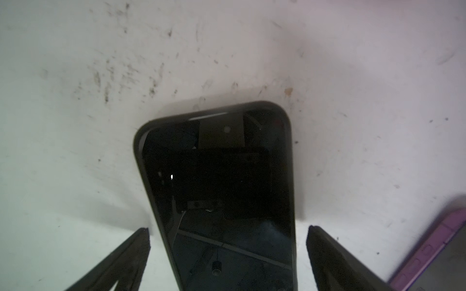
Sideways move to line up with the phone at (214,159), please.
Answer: Left: 0.9 cm
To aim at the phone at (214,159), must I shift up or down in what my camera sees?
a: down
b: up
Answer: b
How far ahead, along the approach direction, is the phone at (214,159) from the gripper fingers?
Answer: 1.2 cm
